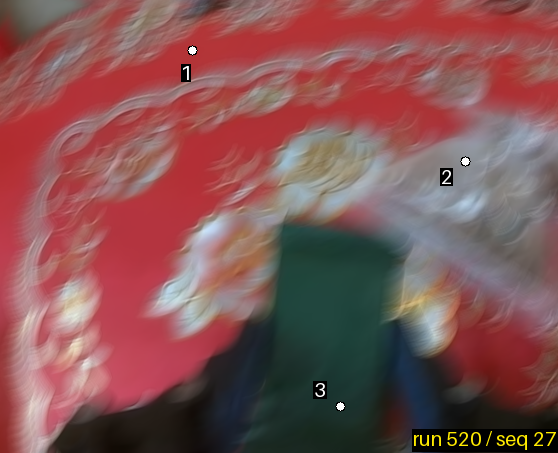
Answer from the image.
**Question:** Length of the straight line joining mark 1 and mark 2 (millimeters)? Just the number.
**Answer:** 214

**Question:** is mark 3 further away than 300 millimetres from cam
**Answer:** No.

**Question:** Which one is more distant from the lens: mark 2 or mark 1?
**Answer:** mark 1

